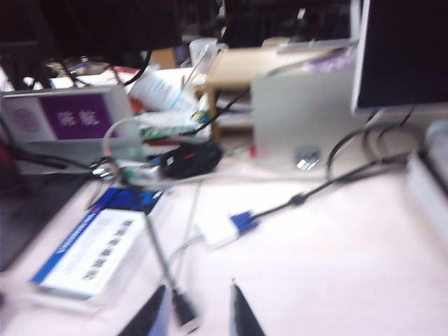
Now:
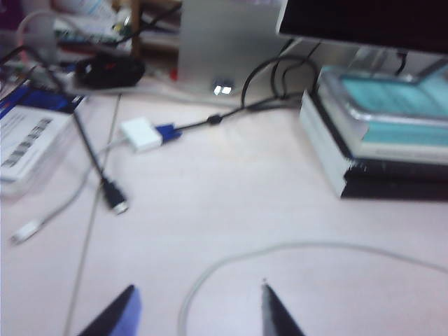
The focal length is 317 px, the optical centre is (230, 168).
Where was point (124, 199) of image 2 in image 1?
[195, 316]
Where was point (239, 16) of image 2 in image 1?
[314, 85]
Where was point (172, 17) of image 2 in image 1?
[247, 97]
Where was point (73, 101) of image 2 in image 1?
[154, 197]
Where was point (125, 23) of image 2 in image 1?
[203, 111]
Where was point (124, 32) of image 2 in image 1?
[202, 120]
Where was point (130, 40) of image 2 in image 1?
[209, 125]
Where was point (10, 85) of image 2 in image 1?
[104, 186]
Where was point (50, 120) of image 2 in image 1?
[131, 221]
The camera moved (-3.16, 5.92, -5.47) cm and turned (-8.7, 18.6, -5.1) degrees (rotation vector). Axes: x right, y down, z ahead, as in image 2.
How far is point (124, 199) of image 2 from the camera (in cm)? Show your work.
Match in image 1: (195, 316)
Lens distortion: small
Without the rotation = (195, 316) rotated by (8.7, -18.6, 5.1) degrees = (76, 263)
Parallax in y = 263 - 199 = 64 px
Pixels from centre = 263 - 168 = 95 px
Depth = (focal length × move down - pixels from centre × move ahead) / parallax = (317 × 5.92 - 95 × (-5.47)) / 64 = (1876.64 - (-519.65)) / 64 = 2396.29 / 64 = 37.4 cm
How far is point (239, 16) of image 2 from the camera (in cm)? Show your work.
Match in image 1: (314, 85)
Lens distortion: small
Without the rotation = (314, 85) rotated by (8.7, -18.6, 5.1) degrees = (220, 38)
Parallax in y = 38 - 16 = 22 px
Pixels from centre = 38 - 168 = -130 px
Depth = (focal length × move down - pixels from centre × move ahead) / parallax = (317 × 5.92 - (-130) × (-5.47)) / 22 = (1876.64 - 711.1) / 22 = 1165.54 / 22 = 53.0 cm
